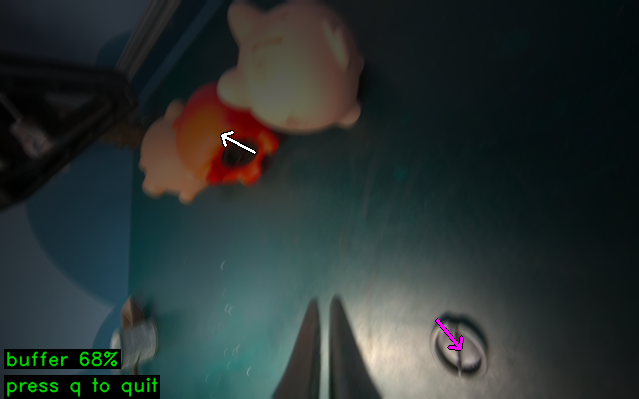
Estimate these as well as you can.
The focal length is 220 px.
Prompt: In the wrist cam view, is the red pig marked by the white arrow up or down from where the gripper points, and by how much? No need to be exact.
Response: 0.03 m up

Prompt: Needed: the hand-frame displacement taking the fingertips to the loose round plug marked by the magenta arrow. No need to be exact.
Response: 0.10 m to the right, 0.08 m down, 0.04 m forward

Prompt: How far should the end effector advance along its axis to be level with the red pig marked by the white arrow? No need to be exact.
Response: about 0.18 m

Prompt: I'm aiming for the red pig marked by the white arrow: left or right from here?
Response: left

